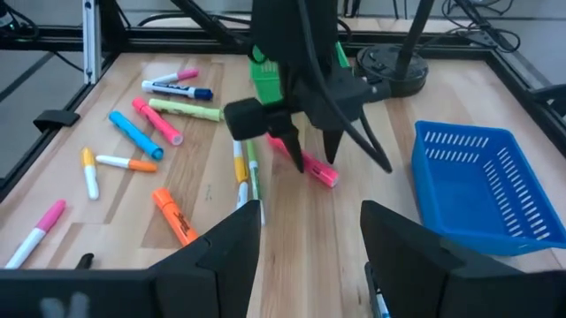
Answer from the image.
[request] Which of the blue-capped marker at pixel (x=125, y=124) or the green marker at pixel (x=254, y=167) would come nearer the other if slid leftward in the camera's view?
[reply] The green marker
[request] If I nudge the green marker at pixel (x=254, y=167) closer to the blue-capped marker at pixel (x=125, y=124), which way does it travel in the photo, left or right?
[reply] Left
